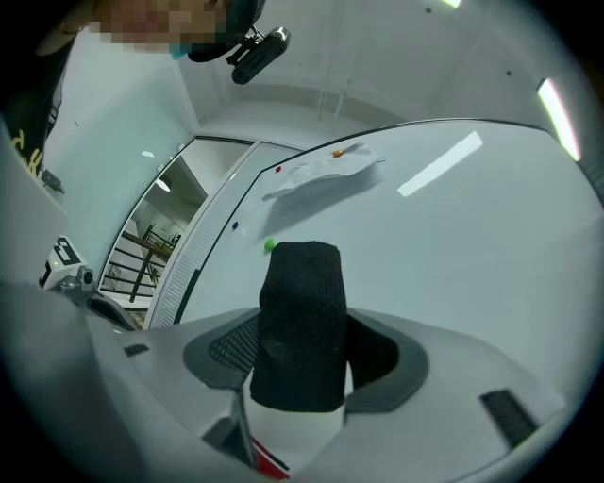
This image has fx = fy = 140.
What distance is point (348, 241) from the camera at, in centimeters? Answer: 18.4 cm
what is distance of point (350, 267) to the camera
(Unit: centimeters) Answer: 16.4 cm
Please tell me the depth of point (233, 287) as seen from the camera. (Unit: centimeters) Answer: 28.3 cm
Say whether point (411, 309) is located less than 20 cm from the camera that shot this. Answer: Yes
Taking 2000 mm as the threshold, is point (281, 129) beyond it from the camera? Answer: No
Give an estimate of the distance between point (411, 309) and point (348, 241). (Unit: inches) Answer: 4.3 in
